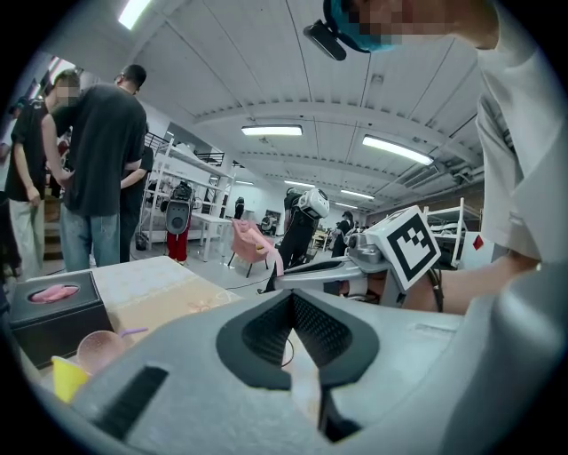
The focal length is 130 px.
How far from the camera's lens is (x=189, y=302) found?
1.057 feet

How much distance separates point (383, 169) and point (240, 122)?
3.735 m

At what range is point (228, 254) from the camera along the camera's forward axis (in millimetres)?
2776

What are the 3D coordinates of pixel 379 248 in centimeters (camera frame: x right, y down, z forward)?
(10.2, 2.4, 13.1)

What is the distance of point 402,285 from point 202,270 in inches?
93.71

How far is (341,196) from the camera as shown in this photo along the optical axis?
4.551m

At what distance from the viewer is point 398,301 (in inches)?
4.34

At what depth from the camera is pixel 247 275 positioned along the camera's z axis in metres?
2.071

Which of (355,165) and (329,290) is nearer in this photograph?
(329,290)

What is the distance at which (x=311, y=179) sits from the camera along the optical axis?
4650 millimetres

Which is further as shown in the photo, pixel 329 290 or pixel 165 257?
pixel 165 257

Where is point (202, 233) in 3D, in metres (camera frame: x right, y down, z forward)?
(-1.976, 0.158, 2.851)

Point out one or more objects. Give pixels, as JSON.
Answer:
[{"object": "pink cup", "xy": [101, 348]}]

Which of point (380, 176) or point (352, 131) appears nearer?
point (352, 131)

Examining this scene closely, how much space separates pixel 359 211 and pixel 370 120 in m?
3.667

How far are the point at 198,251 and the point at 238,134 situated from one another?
302.3cm

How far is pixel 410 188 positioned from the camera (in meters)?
3.136

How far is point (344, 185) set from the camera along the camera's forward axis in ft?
14.513
